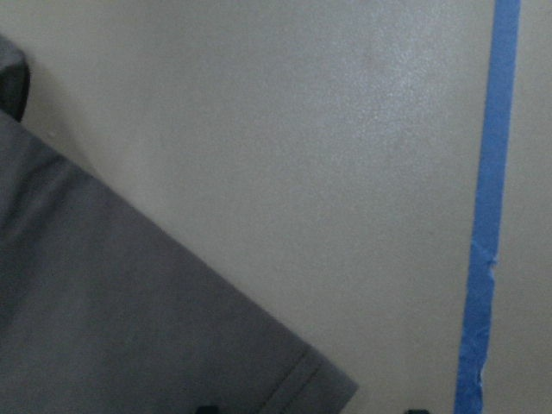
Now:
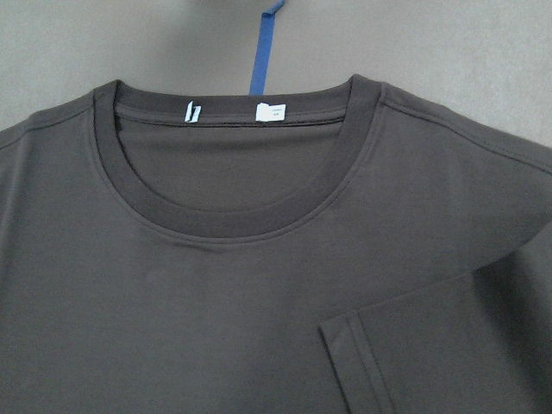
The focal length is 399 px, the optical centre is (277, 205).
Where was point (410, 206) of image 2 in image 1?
out of view
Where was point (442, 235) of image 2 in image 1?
out of view
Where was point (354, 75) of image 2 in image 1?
out of view
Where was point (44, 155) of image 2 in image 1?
out of view
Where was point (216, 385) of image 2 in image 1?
out of view
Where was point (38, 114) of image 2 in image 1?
out of view
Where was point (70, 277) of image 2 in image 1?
out of view
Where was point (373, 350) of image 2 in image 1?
out of view
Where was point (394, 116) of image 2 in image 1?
out of view
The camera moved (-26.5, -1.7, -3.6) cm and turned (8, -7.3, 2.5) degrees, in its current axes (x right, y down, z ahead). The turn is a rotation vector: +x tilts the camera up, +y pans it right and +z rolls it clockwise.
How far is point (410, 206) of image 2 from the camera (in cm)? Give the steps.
Same point in image 1: out of view, so can't triangulate
Depth by eye ≈ 23.6 cm
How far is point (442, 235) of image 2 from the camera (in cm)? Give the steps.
Same point in image 1: out of view, so can't triangulate
Depth by eye ≈ 22.8 cm
